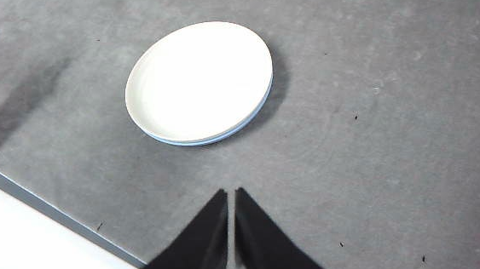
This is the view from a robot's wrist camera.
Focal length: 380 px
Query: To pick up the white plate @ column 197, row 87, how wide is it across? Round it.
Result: Around 20 centimetres, I'd say.
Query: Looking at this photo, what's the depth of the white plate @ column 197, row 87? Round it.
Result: That's 53 centimetres.
